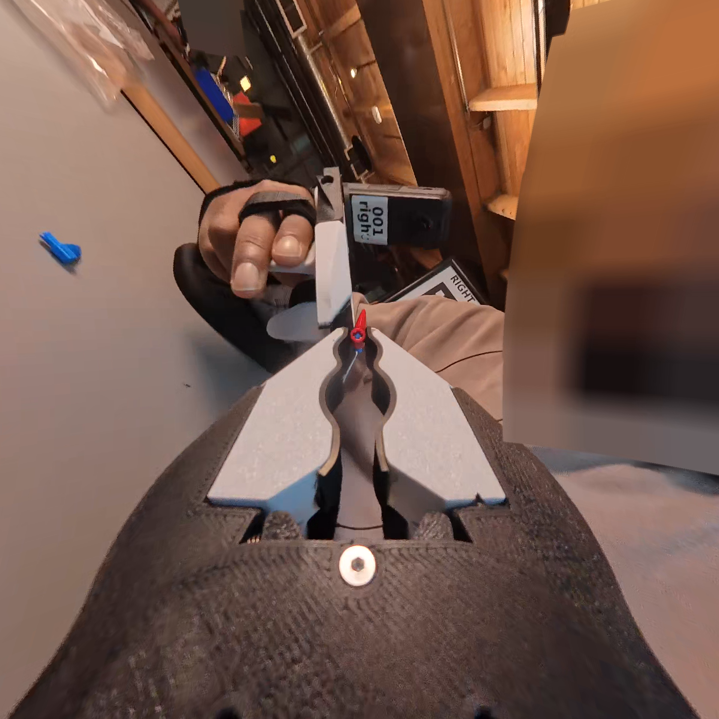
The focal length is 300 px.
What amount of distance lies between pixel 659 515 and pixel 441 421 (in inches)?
9.49

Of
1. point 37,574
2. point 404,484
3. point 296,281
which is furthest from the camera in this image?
point 296,281

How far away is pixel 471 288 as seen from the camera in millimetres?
846

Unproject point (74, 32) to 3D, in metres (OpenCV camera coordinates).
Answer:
(-0.320, -0.368, 0.339)

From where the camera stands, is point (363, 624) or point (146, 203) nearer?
point (363, 624)

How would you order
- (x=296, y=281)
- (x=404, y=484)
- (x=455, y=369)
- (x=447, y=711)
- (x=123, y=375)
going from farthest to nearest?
1. (x=455, y=369)
2. (x=296, y=281)
3. (x=123, y=375)
4. (x=404, y=484)
5. (x=447, y=711)

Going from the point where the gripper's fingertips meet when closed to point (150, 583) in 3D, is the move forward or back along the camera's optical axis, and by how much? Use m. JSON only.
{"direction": "back", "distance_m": 0.102}

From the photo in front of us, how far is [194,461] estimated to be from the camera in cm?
7.2

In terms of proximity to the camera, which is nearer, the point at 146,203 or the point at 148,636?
the point at 148,636

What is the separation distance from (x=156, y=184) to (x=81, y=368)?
0.34 meters

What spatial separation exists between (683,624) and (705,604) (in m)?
0.02

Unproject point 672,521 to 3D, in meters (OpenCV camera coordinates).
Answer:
(0.213, 0.110, 0.206)

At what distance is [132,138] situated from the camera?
14.99 inches

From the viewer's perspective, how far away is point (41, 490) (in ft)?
0.34

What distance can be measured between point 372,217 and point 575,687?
265mm

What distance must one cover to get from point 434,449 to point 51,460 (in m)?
0.14

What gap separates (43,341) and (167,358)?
71 mm

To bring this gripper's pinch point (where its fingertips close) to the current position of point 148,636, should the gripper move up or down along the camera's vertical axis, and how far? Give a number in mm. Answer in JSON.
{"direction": "down", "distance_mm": 53}

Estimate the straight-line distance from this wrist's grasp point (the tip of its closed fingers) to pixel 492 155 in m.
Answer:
4.90

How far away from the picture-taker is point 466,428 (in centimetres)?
8.1

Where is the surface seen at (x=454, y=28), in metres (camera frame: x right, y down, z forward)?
(0.940, -3.288, 2.998)

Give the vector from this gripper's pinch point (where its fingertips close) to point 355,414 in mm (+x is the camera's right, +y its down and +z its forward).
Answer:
(-4, 72, 162)

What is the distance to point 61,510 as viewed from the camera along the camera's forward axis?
4.12 inches

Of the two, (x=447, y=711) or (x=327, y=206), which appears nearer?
(x=447, y=711)

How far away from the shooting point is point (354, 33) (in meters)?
4.51

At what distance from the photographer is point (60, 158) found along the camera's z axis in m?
0.22

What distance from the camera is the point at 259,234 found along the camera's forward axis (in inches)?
6.37
